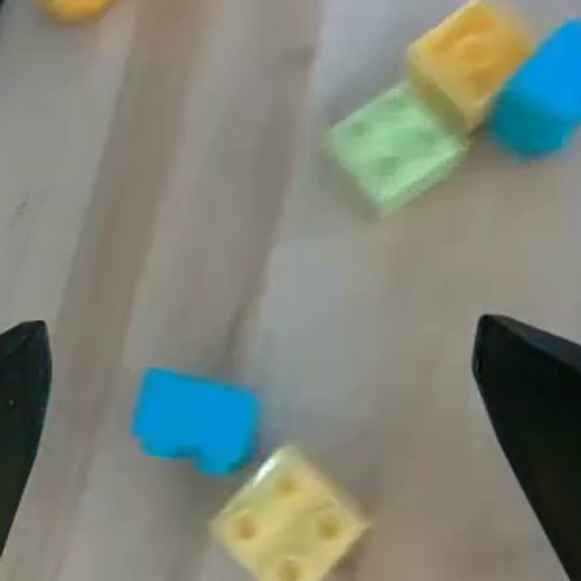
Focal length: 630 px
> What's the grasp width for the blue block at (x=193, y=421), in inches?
I'd estimate 0.8 inches.
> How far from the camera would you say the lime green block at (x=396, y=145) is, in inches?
It's about 8.0 inches away.
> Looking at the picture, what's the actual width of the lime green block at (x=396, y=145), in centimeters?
3.3 centimeters wide.
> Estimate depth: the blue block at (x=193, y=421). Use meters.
Its depth is about 0.176 meters.
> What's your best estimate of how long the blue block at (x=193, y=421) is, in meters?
Estimated 0.034 meters.
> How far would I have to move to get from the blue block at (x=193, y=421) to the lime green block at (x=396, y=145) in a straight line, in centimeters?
Close to 10.7 centimeters.
